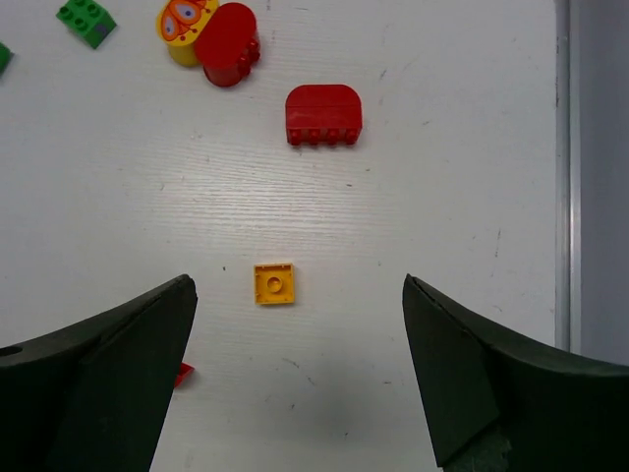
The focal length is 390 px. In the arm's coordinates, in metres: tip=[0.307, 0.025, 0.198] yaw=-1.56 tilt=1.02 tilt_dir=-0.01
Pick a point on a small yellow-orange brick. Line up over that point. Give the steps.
Small yellow-orange brick: at (274, 284)
Spot straight below the gripper: (302, 288)
Offset right in the image ≈ -0.022 m
Offset up in the image ≈ 0.003 m
Image right, in the arm's axes = (cos(yaw), sin(yaw)) = (cos(-1.56), sin(-1.56)) = (0.011, -1.000)
Image up, in the arm's axes = (-sin(yaw), cos(yaw)) = (1.000, 0.011)
Move = offset right × image right + offset up × image up = -0.022 × (0.011, -1.000) + 0.003 × (1.000, 0.011) = (0.003, 0.022) m
New position = tip + move = (0.307, 0.025) + (0.003, 0.022) = (0.310, 0.047) m
Length of the move = √(0.003² + 0.022²) = 0.022 m
Lined up before moving (within 0.02 m)? 0.022 ≥ 0.02, so no
